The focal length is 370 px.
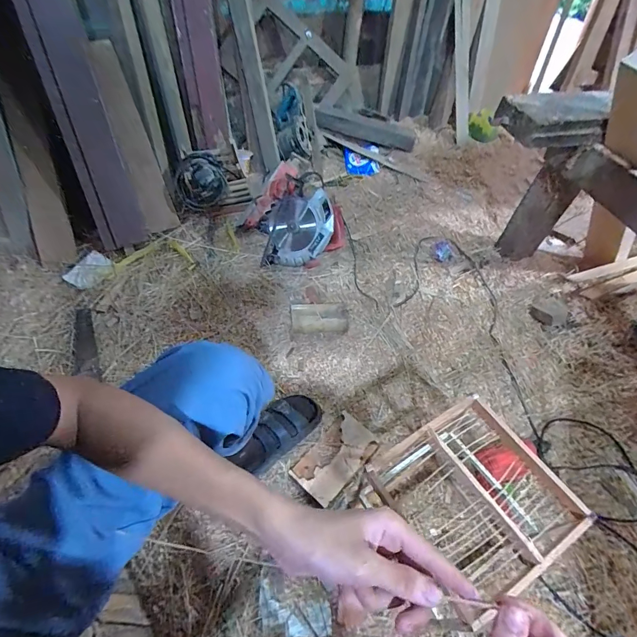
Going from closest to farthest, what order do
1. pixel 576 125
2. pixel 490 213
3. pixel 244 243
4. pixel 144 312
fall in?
pixel 576 125
pixel 144 312
pixel 244 243
pixel 490 213

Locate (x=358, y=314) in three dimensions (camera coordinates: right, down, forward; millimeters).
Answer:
(118, -12, 1108)

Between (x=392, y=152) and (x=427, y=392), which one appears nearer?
(x=427, y=392)

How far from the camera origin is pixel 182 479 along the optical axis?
0.322m

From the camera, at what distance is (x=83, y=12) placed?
1208mm

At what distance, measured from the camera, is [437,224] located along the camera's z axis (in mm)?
1400

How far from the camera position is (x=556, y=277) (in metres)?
1.149

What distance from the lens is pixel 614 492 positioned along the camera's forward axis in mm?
836

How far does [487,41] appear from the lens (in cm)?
163.6

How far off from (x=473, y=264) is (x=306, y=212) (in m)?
0.581

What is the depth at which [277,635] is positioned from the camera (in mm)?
659

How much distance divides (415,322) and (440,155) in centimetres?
91.8

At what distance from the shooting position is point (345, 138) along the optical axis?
5.277 ft

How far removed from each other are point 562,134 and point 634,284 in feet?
1.695

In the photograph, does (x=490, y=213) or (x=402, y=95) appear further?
(x=402, y=95)

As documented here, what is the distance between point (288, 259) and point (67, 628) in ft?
3.054

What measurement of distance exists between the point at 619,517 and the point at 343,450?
0.604 m

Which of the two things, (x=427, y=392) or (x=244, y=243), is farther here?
(x=244, y=243)

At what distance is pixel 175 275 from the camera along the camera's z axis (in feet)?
3.803

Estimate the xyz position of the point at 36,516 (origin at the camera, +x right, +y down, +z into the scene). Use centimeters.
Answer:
(-28.1, 19.7, 37.2)

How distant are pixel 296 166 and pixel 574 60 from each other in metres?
1.759

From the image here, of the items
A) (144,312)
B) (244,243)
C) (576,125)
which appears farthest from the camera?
(244,243)

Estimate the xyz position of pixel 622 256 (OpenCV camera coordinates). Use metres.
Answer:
(0.884, -0.180, 1.086)
